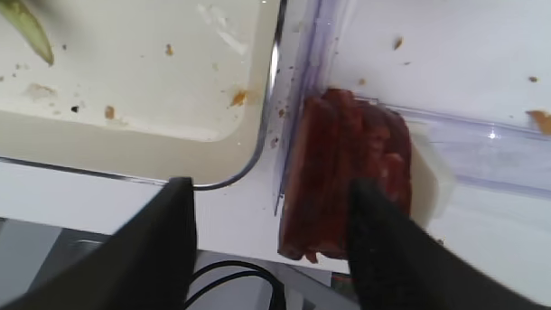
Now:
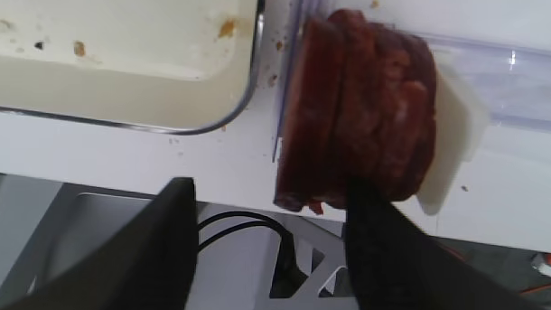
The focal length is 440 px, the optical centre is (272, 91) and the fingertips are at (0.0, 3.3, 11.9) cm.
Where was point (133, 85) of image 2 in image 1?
[153, 144]
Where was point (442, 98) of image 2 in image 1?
[415, 165]
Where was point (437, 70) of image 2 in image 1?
[412, 142]
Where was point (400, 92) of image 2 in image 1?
[382, 161]
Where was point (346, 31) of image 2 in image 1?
[339, 109]
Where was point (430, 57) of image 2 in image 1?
[406, 131]
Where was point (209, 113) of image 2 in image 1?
[219, 170]
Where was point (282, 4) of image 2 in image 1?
[285, 79]
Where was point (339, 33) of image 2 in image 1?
[333, 111]
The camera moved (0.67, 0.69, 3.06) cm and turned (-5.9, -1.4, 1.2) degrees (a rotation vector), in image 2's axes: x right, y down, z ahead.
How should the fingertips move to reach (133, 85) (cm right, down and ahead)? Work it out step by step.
Match in image 1: (153, 144)
Lens distortion: small
With the camera's turn undone = (153, 144) rotated by (5.9, 1.4, -1.2) degrees = (166, 101)
Parallax in x = 166 - 133 = 33 px
Pixels from centre = 166 - 272 = -106 px
Depth = (focal length × move right - pixels from centre × move ahead) / parallax = (440 × 0.67 - (-106) × 3.06) / 33 = (294.8 - (-324.36)) / 33 = 619.16 / 33 = 18.8 cm
Right of the camera = (x - centre x) × depth / focal length = (133 - 272) × 18.8 / 440 = -5.9 cm
Down from the camera = (y - centre y) × depth / focal length = (85 - 91) × 18.8 / 440 = -0.3 cm
From the fingertips = (right, down, depth) - fingertips = (-5.9, -0.3, 18.8) - (0.0, 3.3, 11.9) = (-5.9, -3.6, 6.9) cm
Between the fingers? no
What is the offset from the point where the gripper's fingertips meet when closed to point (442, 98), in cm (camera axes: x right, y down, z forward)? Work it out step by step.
Match in image 1: (415, 165)
Lens distortion: small
With the camera's turn undone = (415, 165) rotated by (5.9, 1.4, -1.2) degrees = (426, 116)
Parallax in y = 116 - 98 = 18 px
Pixels from centre = 116 - 91 = 25 px
Depth = (focal length × move down - pixels from centre × move ahead) / parallax = (440 × 0.69 - 25 × 3.06) / 18 = (303.6 - 76.5) / 18 = 227.1 / 18 = 12.6 cm
Right of the camera = (x - centre x) × depth / focal length = (442 - 272) × 12.6 / 440 = 4.9 cm
Down from the camera = (y - centre y) × depth / focal length = (98 - 91) × 12.6 / 440 = 0.2 cm
From the fingertips = (right, down, depth) - fingertips = (4.9, 0.2, 12.6) - (0.0, 3.3, 11.9) = (4.9, -3.1, 0.7) cm
Between the fingers? no
